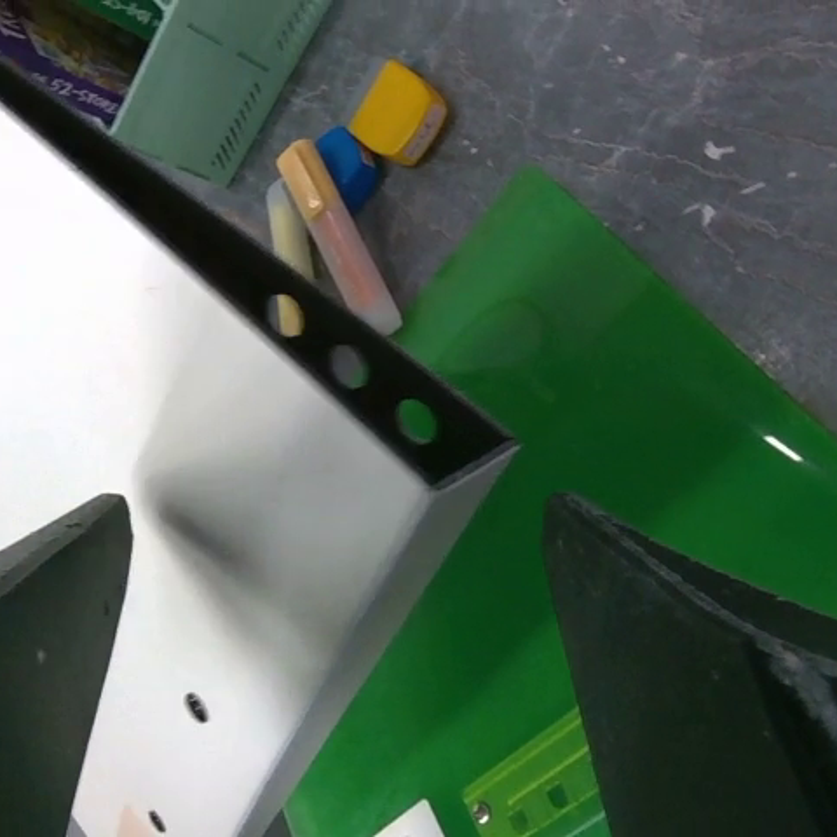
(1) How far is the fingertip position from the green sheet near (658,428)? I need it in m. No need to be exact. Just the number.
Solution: 0.19
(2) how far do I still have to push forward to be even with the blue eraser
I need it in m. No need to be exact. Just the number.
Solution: 0.29
